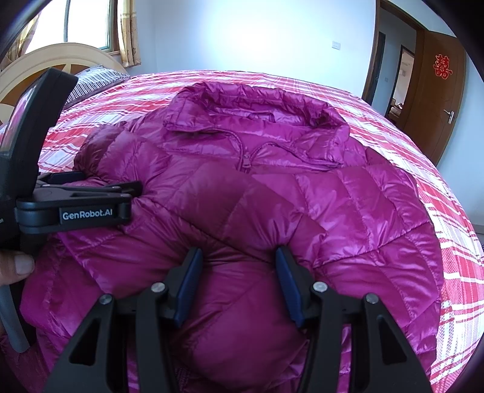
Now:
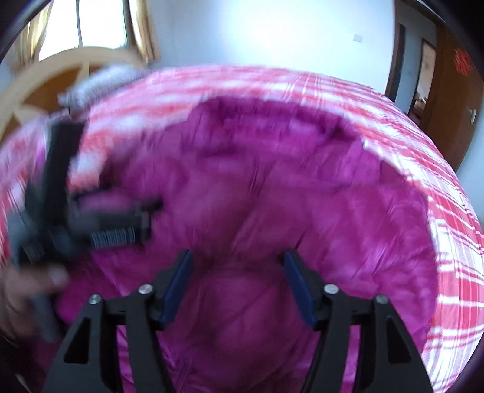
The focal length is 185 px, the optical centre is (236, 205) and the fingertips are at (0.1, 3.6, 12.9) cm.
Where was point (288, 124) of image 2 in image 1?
[272, 113]
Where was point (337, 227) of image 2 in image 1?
[333, 207]
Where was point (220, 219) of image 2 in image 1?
[208, 203]
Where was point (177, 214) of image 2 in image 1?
[160, 199]
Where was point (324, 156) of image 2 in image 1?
[311, 142]
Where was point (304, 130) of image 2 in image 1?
[288, 119]
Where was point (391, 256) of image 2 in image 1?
[392, 231]
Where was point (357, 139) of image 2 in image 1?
[343, 125]
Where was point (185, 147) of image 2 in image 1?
[167, 134]
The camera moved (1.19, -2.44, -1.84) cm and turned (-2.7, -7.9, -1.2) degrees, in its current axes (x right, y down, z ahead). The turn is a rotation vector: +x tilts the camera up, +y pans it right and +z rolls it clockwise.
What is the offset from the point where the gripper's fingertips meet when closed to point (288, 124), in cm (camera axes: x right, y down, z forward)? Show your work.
Match in image 1: (272, 113)
Lens distortion: large, but it has little effect on this depth
With the camera's turn undone = (272, 113) rotated by (2.7, 7.9, 1.2) degrees = (303, 99)
Disparity in y = 99 - 124 = -25 px
Pixels from centre = 99 - 205 = -106 px
Depth = (focal length * move down - pixels from centre * move ahead) / disparity = (185 * (-2.44) - (-106) * (-1.84)) / (-25) = (-451.4 - 195.04) / (-25) = -646.44 / (-25) = 25.9 cm
Right of the camera: about 7.9 cm
Down from the camera: about -12.5 cm
Offset = (right, down, depth) - fingertips = (7.9, -12.5, 25.9) - (0.1, 3.6, 12.9) = (7.8, -16.1, 13.0) cm
Between the fingers? no
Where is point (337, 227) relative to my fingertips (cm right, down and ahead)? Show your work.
Match in image 1: (333, 207)
Lens distortion: large, but it has little effect on this depth
With the camera's turn undone = (333, 207) rotated by (2.7, 7.9, 1.2) degrees = (368, 201)
Disparity in x = 368 - 337 = 31 px
Pixels from centre = 368 - 236 = 132 px
Depth = (focal length * move right - pixels from centre * move ahead) / disparity = (185 * 1.19 - 132 * (-1.84)) / 31 = (220.15 - (-242.88)) / 31 = 463.03 / 31 = 14.9 cm
Right of the camera: about 9.1 cm
Down from the camera: about 2.0 cm
Offset = (right, down, depth) - fingertips = (9.1, 2.0, 14.9) - (0.1, 3.6, 12.9) = (9.0, -1.6, 2.0) cm
Between the fingers? no
